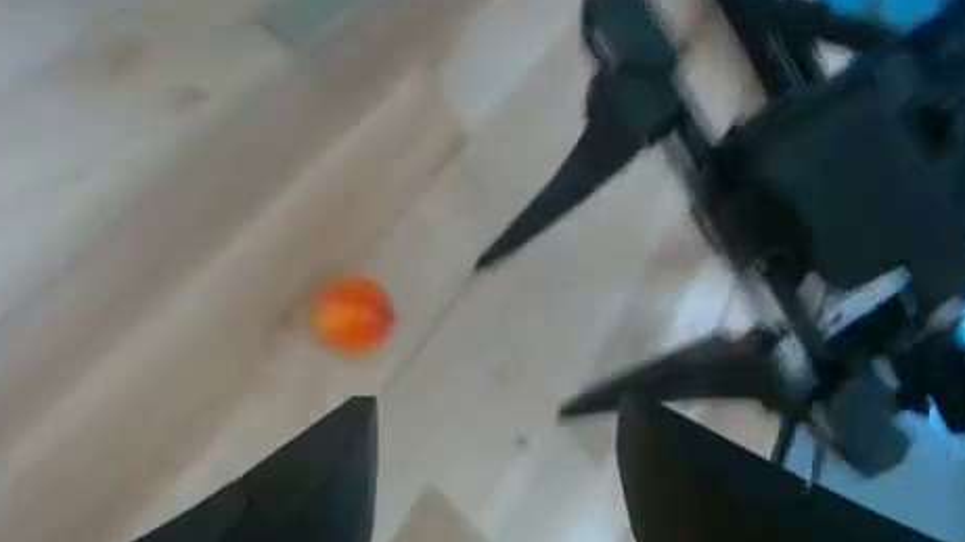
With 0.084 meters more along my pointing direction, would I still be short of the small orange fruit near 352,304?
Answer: Yes
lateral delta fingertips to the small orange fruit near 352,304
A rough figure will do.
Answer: Left 0.05 meters
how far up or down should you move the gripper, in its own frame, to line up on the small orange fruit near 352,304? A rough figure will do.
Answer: Down 0.04 meters
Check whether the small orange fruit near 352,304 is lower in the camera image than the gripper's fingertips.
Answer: No
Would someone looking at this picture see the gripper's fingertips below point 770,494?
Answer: No
